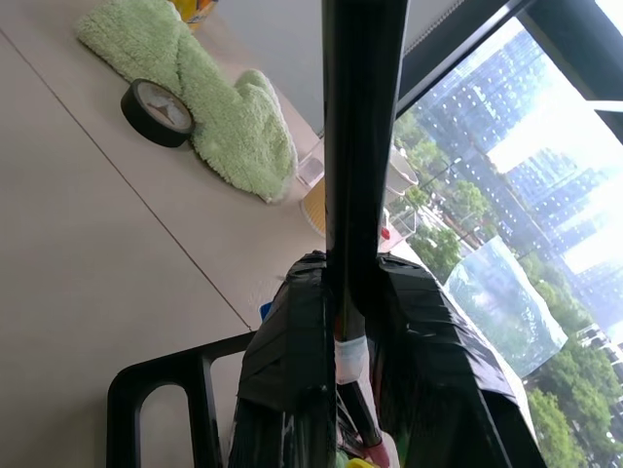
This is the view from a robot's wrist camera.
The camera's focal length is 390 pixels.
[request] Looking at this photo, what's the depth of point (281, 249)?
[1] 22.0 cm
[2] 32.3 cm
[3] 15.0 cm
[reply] 2
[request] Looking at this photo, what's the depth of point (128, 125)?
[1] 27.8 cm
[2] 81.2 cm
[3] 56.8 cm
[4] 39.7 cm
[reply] 1
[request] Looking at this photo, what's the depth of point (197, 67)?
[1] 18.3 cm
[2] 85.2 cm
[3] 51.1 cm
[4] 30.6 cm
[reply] 4
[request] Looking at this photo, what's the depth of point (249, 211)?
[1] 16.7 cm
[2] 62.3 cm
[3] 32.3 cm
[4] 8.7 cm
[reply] 3
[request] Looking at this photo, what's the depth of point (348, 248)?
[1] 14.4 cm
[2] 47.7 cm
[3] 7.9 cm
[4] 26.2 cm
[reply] 3
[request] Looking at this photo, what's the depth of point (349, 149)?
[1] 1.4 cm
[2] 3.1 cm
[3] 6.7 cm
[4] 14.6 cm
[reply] 3
